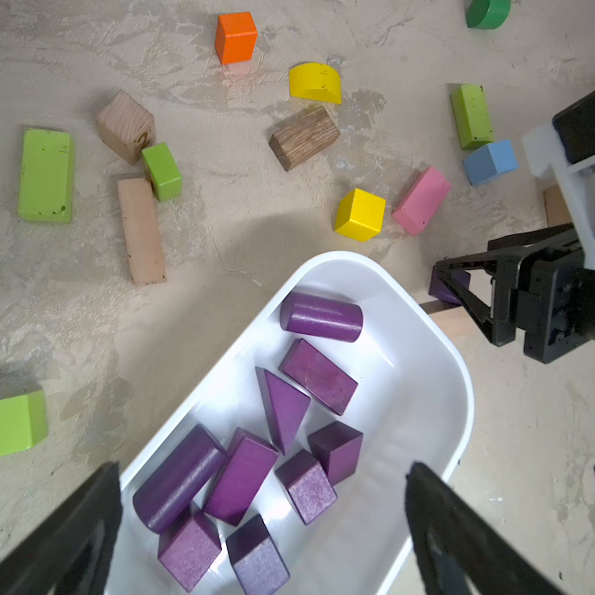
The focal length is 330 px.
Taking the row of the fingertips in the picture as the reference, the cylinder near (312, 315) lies above it.
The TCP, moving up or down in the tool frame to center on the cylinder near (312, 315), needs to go 4.0 cm down.
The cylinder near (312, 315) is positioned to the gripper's right.
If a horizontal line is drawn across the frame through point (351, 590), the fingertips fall above it.
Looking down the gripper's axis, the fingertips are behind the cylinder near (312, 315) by 15.0 cm.
